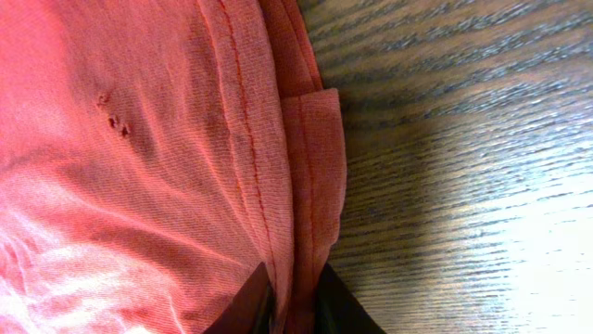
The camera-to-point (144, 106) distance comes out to 9.2 cm.
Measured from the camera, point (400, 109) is 7.2 cm away.
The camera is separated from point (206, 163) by 8.8 cm.
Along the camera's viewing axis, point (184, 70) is 8.3 cm out.
